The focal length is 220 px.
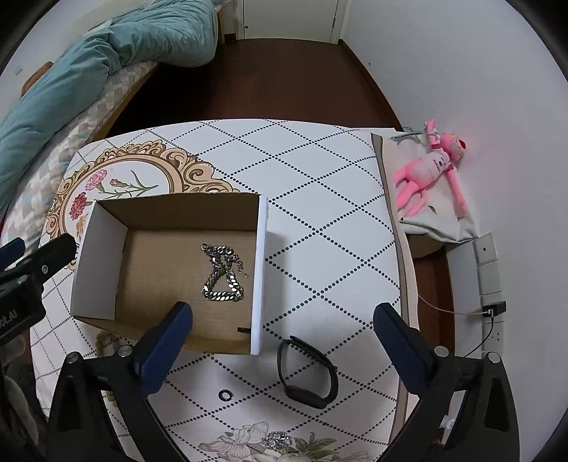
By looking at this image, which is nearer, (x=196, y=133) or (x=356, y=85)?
(x=196, y=133)

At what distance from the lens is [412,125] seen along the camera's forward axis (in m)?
0.738

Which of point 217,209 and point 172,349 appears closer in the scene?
point 172,349

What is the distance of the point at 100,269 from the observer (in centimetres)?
16.8

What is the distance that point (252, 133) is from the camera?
280 mm

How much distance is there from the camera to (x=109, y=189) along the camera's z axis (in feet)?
0.792

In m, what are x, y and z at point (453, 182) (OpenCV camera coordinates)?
(0.530, -0.180, 0.504)

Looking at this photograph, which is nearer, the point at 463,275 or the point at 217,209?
the point at 217,209

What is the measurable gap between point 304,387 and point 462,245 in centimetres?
68.0

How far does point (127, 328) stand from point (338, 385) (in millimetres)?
215

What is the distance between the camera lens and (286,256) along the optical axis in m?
0.223

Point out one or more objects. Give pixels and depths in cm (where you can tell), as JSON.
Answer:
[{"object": "bench", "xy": [320, 199], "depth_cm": 24.8}, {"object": "silver chain", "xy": [222, 274]}, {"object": "open brown cardboard box", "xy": [99, 256], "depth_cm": 16.7}]

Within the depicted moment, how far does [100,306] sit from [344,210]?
29.1cm

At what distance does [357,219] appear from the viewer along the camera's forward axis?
0.792 ft

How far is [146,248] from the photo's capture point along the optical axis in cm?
21.4

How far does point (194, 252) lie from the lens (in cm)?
21.7

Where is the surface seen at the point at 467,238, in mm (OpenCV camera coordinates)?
(580, -6, 503)

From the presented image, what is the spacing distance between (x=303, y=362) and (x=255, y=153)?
24.8 cm
